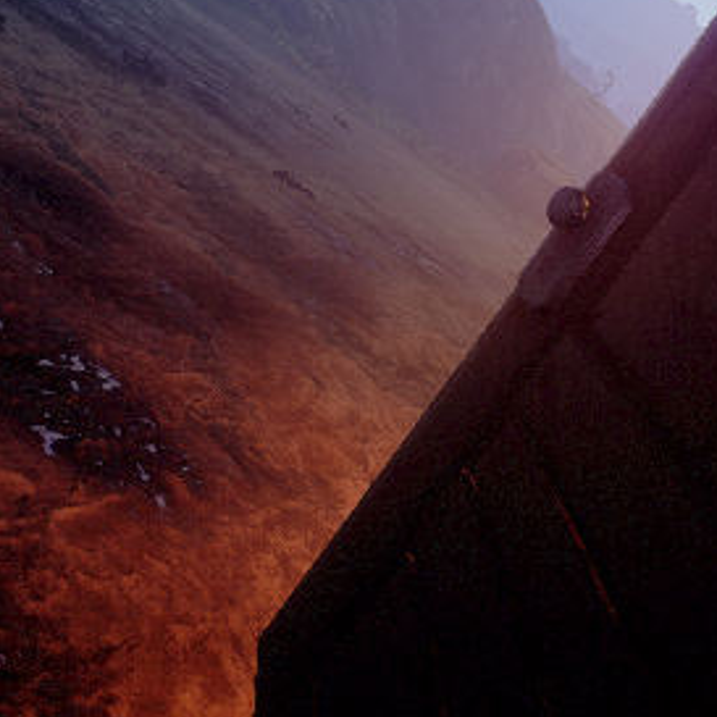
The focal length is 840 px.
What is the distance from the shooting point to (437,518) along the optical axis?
4.71ft

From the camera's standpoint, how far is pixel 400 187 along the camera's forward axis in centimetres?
1516

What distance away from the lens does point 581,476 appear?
3.68 feet

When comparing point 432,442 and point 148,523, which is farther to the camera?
point 148,523

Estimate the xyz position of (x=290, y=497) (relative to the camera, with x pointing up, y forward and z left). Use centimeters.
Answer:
(-66, 437, 30)

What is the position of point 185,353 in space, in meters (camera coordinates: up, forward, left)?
(0.06, 5.00, 0.95)

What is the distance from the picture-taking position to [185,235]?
660 cm

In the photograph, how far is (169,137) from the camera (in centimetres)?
851

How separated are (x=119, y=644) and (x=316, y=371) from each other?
119 inches

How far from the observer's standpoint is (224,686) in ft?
10.4

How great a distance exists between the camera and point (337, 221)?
9.67 metres

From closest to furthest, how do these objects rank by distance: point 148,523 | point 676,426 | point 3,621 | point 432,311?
point 676,426 < point 3,621 < point 148,523 < point 432,311

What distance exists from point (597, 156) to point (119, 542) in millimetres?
40751

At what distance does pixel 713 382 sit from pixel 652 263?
291mm

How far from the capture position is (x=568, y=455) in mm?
1172

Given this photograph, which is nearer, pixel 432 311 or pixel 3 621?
pixel 3 621

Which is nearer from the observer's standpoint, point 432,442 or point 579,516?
point 579,516

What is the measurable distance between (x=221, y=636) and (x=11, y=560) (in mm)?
777

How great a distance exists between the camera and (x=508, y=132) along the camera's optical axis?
32.6 meters

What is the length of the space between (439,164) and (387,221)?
11.0m

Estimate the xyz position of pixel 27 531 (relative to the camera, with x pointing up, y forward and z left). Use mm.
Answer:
(-576, 3232, 1119)

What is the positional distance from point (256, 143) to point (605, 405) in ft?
33.8

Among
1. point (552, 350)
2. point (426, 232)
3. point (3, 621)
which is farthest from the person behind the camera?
point (426, 232)
